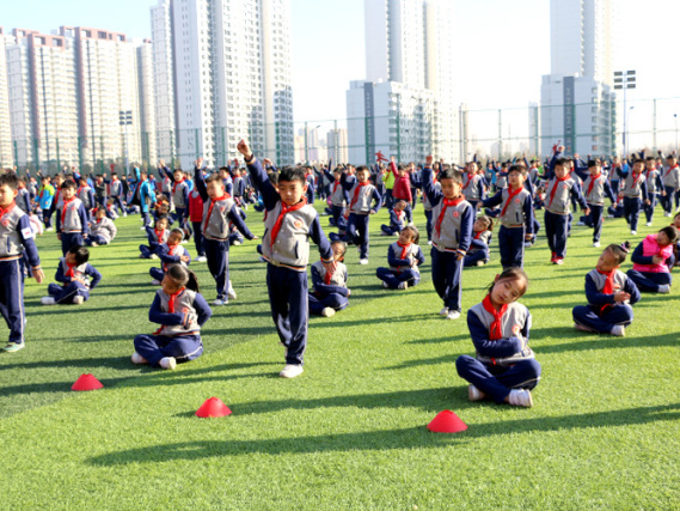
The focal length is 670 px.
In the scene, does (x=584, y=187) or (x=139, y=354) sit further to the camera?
(x=584, y=187)

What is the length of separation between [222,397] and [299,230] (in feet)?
5.32

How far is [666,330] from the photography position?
733cm

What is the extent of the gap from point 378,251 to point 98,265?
244 inches

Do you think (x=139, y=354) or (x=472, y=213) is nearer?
(x=139, y=354)

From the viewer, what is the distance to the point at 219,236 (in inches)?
379

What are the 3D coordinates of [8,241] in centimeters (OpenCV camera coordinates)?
(-363, -16, 723)

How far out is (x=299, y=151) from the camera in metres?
42.2

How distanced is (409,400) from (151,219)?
19.9 metres

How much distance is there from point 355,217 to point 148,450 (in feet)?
32.4

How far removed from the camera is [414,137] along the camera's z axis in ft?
145

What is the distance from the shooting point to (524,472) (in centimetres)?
401

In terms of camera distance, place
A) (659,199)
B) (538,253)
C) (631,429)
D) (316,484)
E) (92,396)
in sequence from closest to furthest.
(316,484) < (631,429) < (92,396) < (538,253) < (659,199)

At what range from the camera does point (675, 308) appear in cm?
850

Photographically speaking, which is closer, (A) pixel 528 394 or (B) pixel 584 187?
(A) pixel 528 394

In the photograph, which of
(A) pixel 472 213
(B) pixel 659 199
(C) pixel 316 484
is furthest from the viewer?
(B) pixel 659 199

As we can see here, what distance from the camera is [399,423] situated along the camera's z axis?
4844 mm

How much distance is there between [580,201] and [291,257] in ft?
27.9

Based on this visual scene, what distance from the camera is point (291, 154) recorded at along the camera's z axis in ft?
142

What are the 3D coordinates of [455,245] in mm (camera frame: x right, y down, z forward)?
(1404, -116, 8088)

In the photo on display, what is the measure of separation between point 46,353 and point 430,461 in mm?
4763

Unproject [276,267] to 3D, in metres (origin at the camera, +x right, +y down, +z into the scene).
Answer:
(-0.58, 0.11, 6.08)

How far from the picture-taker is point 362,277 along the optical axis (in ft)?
39.0
